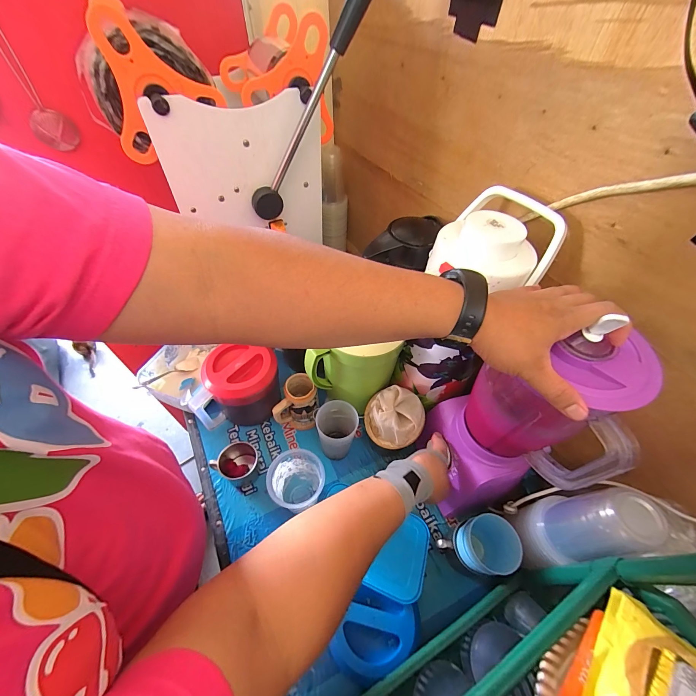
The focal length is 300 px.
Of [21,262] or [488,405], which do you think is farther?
[488,405]

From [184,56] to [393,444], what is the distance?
0.661 meters

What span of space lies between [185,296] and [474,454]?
0.450 meters

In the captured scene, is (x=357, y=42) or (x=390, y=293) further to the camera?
(x=357, y=42)

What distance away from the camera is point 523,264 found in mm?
384

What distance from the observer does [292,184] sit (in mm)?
633

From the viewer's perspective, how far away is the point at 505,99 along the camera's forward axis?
39.1cm

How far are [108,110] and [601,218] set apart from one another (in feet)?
2.121

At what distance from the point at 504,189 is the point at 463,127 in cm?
13.9

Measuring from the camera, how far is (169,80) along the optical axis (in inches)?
16.19

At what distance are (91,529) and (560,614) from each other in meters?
0.418

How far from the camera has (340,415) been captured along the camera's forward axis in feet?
1.968

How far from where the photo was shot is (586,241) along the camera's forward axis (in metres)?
0.372

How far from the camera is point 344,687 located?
0.416 m

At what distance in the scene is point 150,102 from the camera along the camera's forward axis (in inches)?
15.76

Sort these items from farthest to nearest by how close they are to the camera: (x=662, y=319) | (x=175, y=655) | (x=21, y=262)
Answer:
(x=662, y=319) → (x=175, y=655) → (x=21, y=262)

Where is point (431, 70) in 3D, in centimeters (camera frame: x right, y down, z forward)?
(13.0, -43.3, 47.1)

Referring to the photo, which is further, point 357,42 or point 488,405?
point 357,42

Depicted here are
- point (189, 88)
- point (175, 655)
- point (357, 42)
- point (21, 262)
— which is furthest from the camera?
point (357, 42)

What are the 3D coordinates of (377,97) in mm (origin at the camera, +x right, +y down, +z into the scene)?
(60, -508, 611)

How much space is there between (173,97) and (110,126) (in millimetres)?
109

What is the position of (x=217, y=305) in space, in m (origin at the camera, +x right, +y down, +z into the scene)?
(-0.098, -0.032, 0.228)

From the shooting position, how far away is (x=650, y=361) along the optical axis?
296mm
